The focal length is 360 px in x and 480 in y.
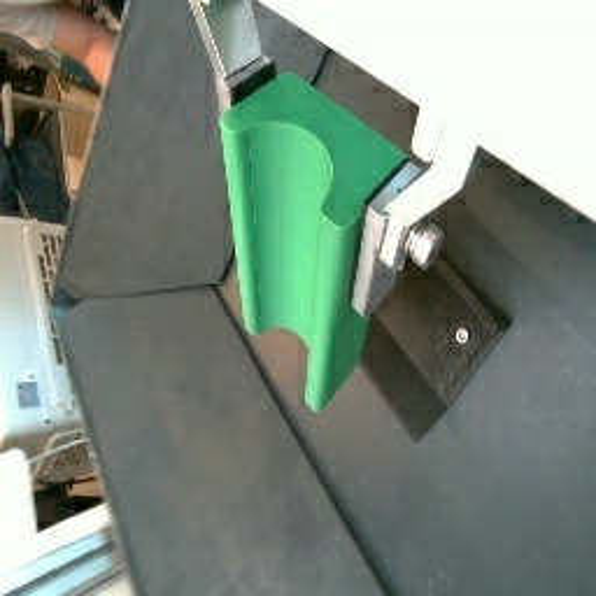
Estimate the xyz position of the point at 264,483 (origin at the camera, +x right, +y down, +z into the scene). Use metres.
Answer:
(-0.030, 0.156, 0.407)

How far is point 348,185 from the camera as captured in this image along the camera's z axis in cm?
11.7

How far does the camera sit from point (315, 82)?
1.399ft

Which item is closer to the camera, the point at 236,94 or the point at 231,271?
the point at 236,94

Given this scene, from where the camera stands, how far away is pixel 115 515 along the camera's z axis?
405 millimetres

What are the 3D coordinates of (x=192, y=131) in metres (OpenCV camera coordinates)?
(-0.122, -0.154, 0.447)

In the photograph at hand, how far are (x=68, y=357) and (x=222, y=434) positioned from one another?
0.786ft

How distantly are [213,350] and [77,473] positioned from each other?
0.848m

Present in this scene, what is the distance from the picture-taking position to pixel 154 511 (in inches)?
15.82

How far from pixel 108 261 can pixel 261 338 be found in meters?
0.239

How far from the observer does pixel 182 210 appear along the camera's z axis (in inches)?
19.02

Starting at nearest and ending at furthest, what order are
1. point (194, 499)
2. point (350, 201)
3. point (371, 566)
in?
1. point (350, 201)
2. point (371, 566)
3. point (194, 499)

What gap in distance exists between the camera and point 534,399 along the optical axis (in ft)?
0.957

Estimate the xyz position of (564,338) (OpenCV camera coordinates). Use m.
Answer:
(0.213, 0.024, 0.280)

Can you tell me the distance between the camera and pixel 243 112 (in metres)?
0.137

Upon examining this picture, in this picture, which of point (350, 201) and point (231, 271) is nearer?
point (350, 201)

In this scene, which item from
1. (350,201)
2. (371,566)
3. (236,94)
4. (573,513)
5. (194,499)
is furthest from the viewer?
(194,499)

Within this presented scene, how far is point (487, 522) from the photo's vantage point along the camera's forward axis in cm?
31.1

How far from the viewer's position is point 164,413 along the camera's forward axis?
449 millimetres

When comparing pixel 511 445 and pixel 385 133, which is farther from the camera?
pixel 385 133

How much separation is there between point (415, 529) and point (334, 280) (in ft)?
0.993

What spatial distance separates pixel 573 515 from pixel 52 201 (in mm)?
1616

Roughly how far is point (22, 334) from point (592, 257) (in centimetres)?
105.0
